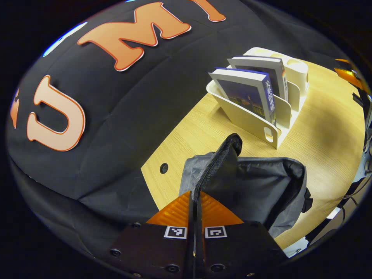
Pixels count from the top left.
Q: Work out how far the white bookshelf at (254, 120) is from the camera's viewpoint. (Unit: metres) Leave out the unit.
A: 0.28
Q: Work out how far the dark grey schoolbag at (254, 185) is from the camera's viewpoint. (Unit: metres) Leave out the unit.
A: 0.29
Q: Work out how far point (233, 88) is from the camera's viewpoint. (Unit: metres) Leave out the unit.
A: 0.28
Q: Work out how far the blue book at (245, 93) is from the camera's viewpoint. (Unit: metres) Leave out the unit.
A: 0.26
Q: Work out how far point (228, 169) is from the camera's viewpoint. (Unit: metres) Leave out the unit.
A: 0.17
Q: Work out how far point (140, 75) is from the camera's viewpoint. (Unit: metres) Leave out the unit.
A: 0.38
